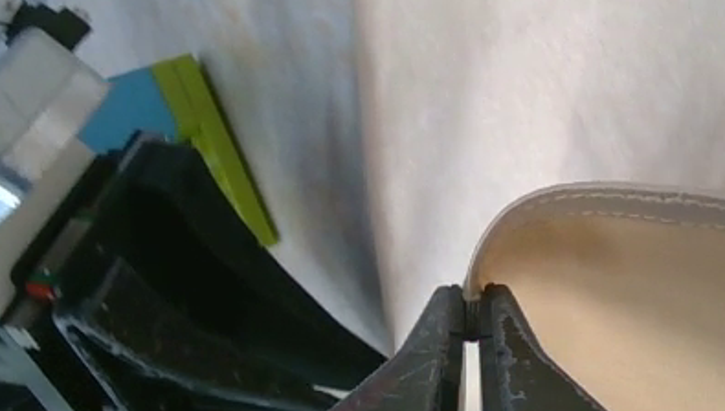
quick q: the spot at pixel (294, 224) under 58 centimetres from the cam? yes
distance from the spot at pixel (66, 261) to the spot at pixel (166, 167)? 4.2 centimetres
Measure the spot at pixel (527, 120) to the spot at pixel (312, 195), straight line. 15.0 centimetres
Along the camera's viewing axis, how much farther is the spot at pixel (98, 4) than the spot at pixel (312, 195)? 20.2 centimetres
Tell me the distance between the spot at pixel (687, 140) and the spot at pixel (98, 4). 45.6 centimetres
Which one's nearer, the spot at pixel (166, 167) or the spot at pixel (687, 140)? the spot at pixel (687, 140)
